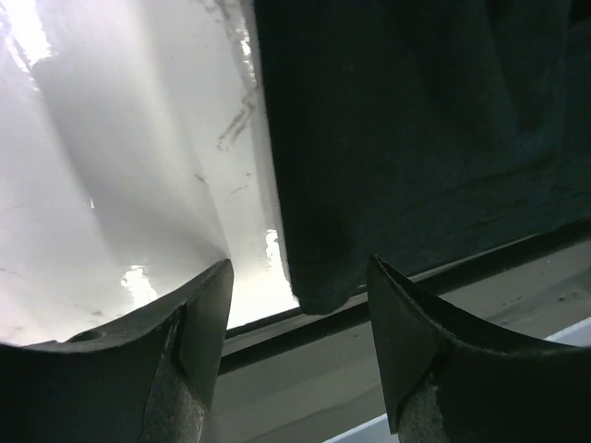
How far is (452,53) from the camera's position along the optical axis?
0.132 meters

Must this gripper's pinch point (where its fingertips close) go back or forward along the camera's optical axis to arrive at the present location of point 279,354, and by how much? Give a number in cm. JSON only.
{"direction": "forward", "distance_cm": 4.4}

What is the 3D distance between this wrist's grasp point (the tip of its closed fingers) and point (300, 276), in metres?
0.020

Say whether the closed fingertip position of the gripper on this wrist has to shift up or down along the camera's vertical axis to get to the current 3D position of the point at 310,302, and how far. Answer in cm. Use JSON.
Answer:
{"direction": "down", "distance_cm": 2.1}

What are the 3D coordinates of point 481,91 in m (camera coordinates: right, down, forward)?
(0.073, -0.053, 0.144)

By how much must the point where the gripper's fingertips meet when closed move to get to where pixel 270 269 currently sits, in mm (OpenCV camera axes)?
(-12, 2, 12)

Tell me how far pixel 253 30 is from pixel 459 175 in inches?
4.48

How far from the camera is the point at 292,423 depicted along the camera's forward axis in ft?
0.761

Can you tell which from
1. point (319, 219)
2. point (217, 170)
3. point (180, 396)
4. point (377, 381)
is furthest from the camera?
point (377, 381)

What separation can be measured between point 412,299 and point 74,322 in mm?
124

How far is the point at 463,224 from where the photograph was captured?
0.627ft

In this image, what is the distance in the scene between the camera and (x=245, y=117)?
120 millimetres

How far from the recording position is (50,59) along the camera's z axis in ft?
0.304

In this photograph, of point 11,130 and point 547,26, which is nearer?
point 11,130

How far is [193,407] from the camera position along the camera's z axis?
0.318ft

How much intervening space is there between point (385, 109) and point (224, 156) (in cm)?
6.3

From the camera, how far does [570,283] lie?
0.291 metres

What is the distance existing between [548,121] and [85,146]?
0.637 ft

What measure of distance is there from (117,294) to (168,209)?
4.1cm

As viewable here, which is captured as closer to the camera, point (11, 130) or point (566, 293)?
point (11, 130)

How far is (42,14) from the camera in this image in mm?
88

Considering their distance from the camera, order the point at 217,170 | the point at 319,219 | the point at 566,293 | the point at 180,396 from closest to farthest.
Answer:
1. the point at 180,396
2. the point at 217,170
3. the point at 319,219
4. the point at 566,293

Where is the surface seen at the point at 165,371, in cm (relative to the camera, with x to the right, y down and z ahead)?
(-2.9, 3.2, 7.7)

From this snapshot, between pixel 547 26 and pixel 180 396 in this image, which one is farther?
pixel 547 26

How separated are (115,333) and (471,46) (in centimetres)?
14.6

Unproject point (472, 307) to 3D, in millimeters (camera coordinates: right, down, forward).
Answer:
(119, 59, 248)

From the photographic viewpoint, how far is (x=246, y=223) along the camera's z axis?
14.3 cm
